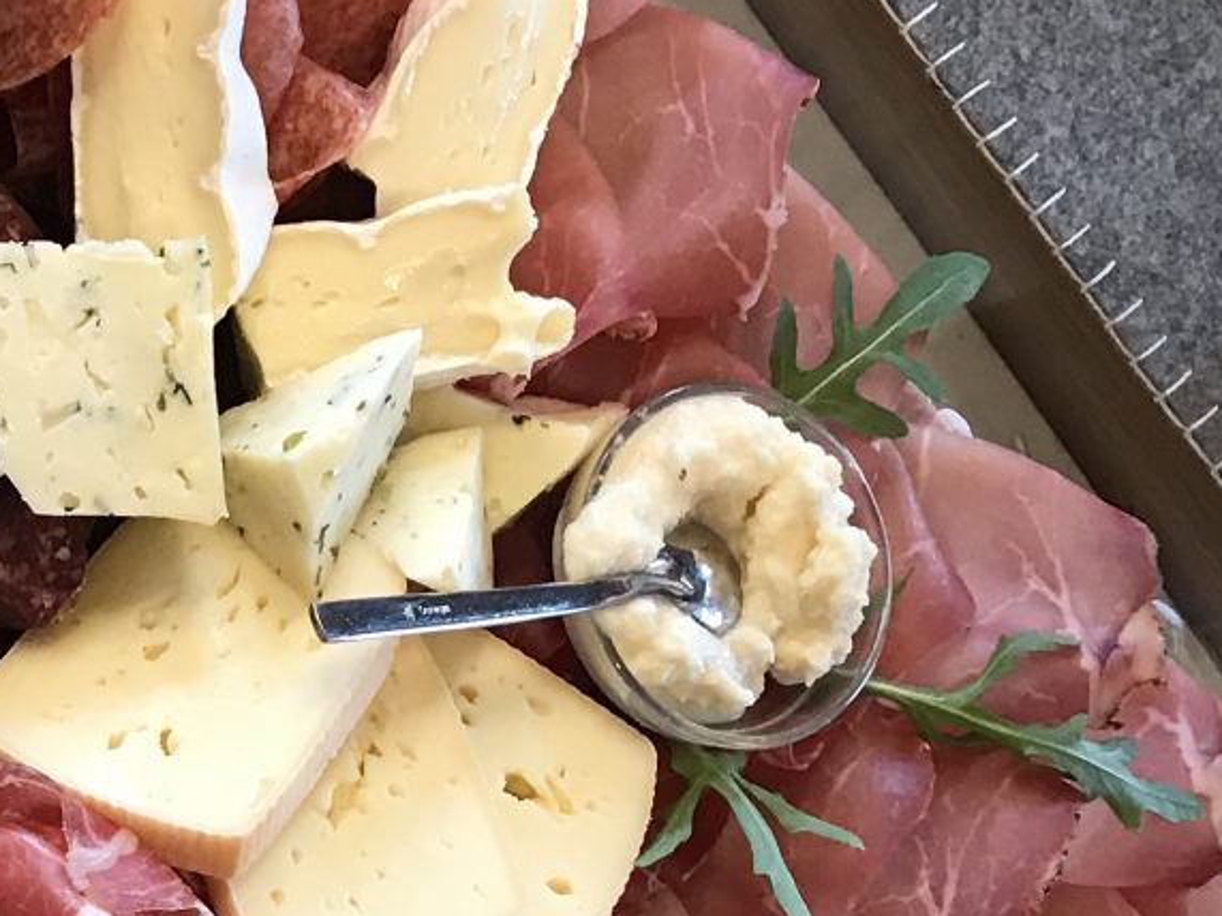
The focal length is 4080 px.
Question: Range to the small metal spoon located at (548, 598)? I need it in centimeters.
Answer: 65.5 centimeters

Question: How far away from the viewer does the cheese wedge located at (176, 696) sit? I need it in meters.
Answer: 0.653 meters

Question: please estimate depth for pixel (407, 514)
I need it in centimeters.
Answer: 65.9 centimeters

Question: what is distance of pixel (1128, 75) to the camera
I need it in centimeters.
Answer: 79.3 centimeters

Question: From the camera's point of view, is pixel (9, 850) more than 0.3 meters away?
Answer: Yep

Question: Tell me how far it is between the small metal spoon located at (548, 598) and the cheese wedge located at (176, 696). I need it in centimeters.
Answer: 6.2 centimeters

